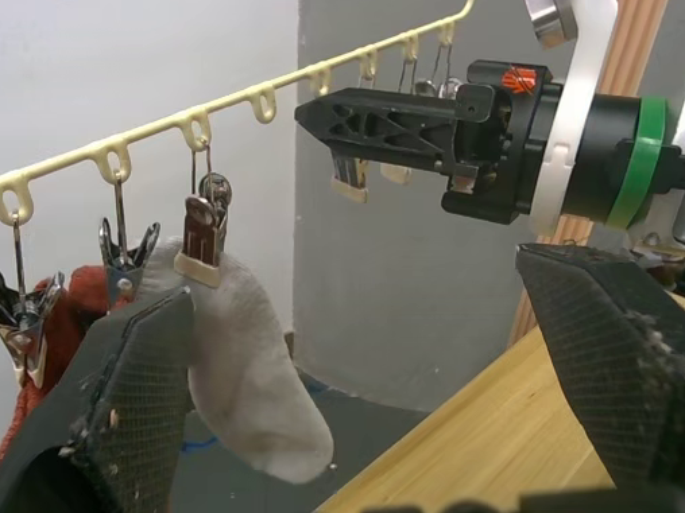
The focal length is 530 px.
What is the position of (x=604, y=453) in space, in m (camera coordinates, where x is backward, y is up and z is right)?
(-0.080, -0.029, 0.039)

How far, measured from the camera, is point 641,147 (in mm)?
176

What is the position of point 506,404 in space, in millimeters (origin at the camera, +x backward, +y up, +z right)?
(-461, -127, 139)

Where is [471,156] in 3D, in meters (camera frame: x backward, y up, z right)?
(-0.189, 0.035, 0.045)

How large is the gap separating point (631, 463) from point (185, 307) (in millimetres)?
77

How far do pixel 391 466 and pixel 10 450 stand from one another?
1.185 ft

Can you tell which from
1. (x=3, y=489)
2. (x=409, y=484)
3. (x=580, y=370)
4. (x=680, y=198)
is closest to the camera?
(x=3, y=489)

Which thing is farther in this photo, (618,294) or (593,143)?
(593,143)

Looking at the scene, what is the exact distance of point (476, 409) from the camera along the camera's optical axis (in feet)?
1.484

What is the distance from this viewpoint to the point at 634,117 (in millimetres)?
180

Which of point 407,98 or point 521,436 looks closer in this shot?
point 407,98

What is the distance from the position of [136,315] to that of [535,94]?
154 millimetres

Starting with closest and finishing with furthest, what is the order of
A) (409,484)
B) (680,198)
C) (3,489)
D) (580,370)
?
(3,489)
(580,370)
(680,198)
(409,484)

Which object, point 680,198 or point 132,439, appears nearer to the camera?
point 132,439

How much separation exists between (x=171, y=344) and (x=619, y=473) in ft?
0.237

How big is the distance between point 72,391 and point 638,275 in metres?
0.082

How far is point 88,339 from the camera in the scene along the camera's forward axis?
0.078 metres

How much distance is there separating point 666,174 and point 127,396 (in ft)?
0.582

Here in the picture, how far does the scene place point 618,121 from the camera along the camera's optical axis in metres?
0.180

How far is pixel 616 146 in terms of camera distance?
17.9 centimetres

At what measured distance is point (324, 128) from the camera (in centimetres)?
20.8

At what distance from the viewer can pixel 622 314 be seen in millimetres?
72

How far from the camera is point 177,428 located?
9.1cm
